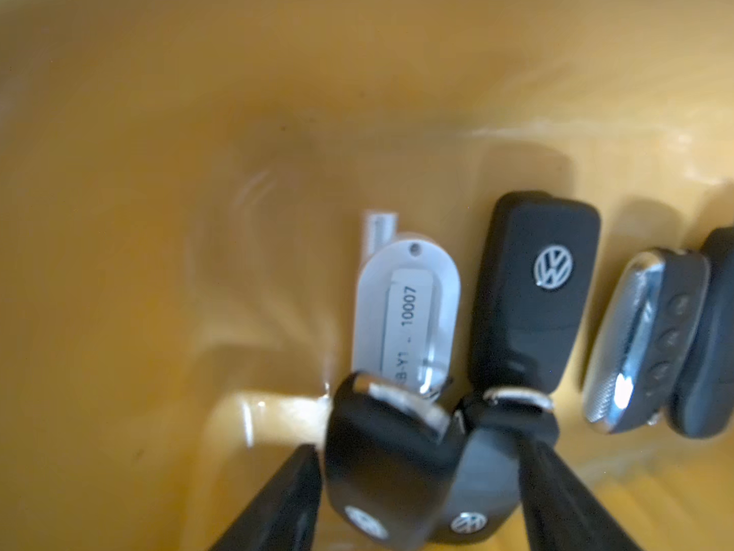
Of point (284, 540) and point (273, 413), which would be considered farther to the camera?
point (273, 413)

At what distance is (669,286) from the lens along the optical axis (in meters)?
0.09

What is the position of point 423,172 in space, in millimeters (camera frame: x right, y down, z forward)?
(15, -25, 86)

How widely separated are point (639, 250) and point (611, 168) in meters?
0.03

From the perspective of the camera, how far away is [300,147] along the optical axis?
8.2cm

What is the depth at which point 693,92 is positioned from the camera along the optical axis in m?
0.09

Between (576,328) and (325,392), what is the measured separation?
0.07 m

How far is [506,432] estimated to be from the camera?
3.43 inches

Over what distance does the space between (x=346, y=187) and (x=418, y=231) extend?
2.1 centimetres

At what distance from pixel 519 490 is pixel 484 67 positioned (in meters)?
0.11

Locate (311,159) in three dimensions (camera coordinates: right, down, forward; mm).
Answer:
(-12, -26, 84)

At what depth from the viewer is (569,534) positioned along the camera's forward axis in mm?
65

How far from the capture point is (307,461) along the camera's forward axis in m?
0.09

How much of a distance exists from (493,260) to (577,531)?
57 millimetres

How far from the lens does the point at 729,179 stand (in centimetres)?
9.8

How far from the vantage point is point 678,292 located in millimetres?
87

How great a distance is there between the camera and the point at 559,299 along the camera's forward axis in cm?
8.6

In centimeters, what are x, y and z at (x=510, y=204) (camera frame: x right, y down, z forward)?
(3.7, -1.7, 8.2)
